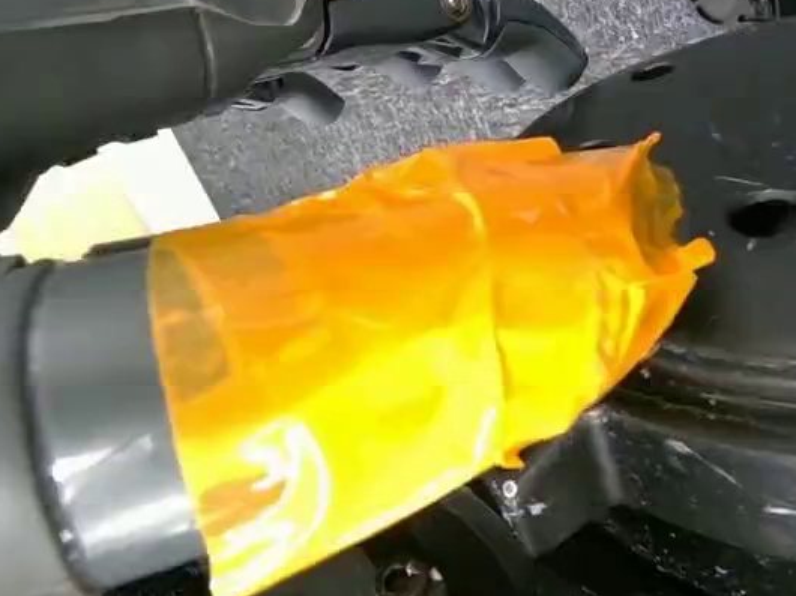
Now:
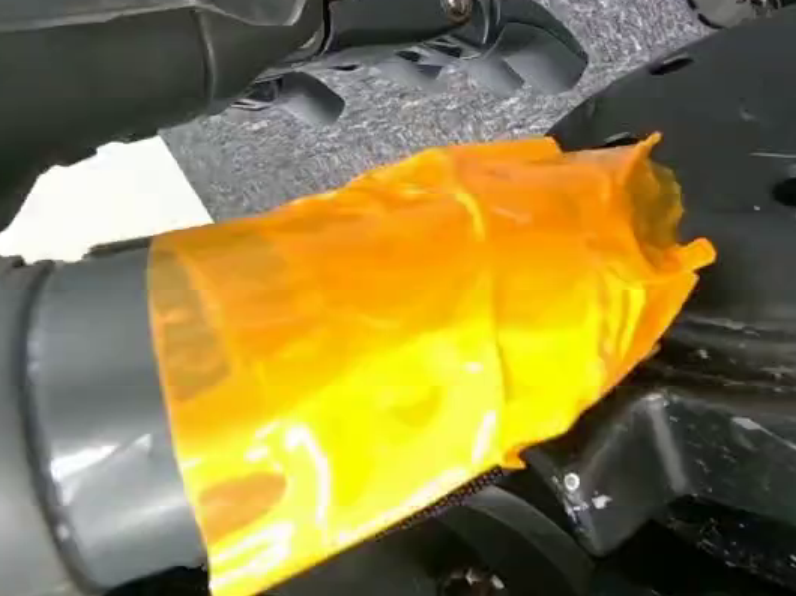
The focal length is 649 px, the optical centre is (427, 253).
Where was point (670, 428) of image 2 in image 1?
[608, 443]
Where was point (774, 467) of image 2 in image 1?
[702, 488]
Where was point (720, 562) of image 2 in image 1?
[652, 565]
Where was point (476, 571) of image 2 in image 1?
[417, 562]
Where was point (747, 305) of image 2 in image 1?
[688, 331]
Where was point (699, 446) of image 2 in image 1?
[634, 462]
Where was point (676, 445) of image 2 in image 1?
[613, 458]
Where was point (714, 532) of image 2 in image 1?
[647, 538]
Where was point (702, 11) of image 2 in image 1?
[700, 3]
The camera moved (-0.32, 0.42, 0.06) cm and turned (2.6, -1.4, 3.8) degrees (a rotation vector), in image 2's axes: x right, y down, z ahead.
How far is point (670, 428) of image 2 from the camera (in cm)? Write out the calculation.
Match in image 1: (608, 443)
Lens distortion: small
Corrected for the turn = (608, 443) rotated by (-2.6, 1.4, -3.8) degrees = (641, 464)
Shift in y = 464 − 428 = 36 px
Pixels from centre = 464 − 253 = 211 px
Depth = (focal length × move down − pixels from centre × move ahead) ÷ shift = (649 × 0.42 − 211 × 0.06) ÷ 36 = (272.58 − 12.66) ÷ 36 = 259.92 ÷ 36 = 7.2 cm
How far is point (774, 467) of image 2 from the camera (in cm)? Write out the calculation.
Match in image 1: (702, 488)
Lens distortion: small
Corrected for the turn = (702, 488) rotated by (-2.6, 1.4, -3.8) degrees = (742, 505)
Shift in y = 505 − 467 = 38 px
Pixels from centre = 505 − 253 = 252 px
Depth = (focal length × move down − pixels from centre × move ahead) ÷ shift = (649 × 0.42 − 252 × 0.06) ÷ 38 = (272.58 − 15.12) ÷ 38 = 257.46 ÷ 38 = 6.8 cm
